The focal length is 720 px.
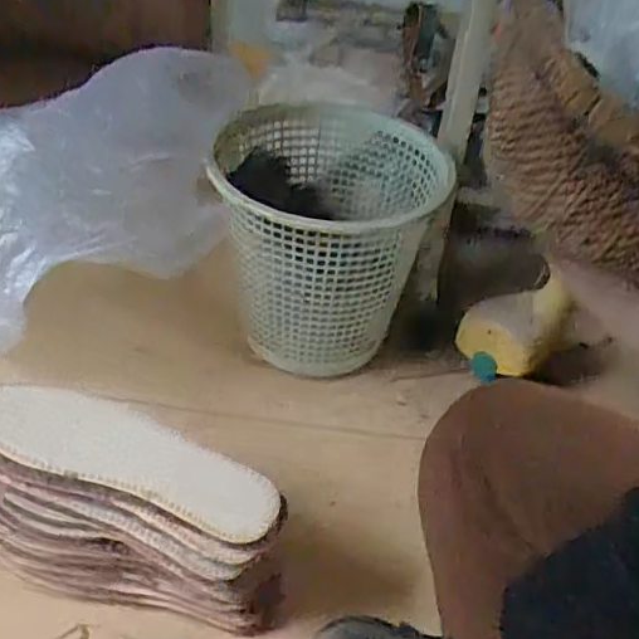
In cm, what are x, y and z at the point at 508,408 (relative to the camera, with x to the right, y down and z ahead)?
(13.2, 6.2, 50.5)

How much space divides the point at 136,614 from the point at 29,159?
39.4 cm

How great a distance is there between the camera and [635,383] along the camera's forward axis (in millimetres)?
825

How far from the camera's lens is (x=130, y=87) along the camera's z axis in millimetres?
645

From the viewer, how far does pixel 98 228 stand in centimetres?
64.7

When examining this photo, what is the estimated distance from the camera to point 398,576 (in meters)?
0.655

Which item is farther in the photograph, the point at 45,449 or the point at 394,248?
the point at 394,248

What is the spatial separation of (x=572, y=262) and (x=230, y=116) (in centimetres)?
37.3

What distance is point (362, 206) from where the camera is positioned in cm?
88.3

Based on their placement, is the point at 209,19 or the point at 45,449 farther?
the point at 209,19

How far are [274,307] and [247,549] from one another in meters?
0.333

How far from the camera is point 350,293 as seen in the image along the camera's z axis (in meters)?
0.788

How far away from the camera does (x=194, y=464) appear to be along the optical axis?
52.8cm

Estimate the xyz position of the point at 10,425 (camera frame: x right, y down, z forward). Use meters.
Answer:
(-0.223, 0.077, 0.520)

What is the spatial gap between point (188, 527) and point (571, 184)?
1.306 ft

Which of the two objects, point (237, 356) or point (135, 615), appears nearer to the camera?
point (135, 615)

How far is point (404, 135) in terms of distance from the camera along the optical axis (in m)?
0.826

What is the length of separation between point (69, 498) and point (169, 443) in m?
0.079

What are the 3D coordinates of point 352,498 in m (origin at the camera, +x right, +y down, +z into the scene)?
(0.033, 0.176, 0.709)

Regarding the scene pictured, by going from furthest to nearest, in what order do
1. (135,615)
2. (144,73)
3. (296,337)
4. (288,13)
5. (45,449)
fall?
(288,13), (296,337), (144,73), (135,615), (45,449)

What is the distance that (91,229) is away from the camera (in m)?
0.645

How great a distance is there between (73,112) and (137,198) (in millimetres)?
92

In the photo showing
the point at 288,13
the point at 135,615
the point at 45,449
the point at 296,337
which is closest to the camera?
the point at 45,449
